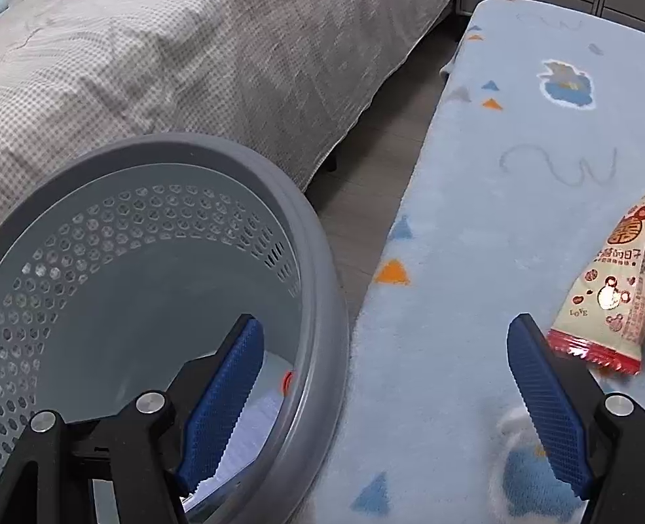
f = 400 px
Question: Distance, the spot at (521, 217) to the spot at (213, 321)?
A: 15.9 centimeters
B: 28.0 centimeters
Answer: B

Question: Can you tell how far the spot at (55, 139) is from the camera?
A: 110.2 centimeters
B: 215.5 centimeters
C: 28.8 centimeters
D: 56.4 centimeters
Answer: C

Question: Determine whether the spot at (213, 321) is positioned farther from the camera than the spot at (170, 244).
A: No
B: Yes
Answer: B

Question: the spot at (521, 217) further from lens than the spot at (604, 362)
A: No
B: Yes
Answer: B

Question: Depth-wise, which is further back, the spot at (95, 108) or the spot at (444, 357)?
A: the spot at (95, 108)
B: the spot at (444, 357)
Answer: A

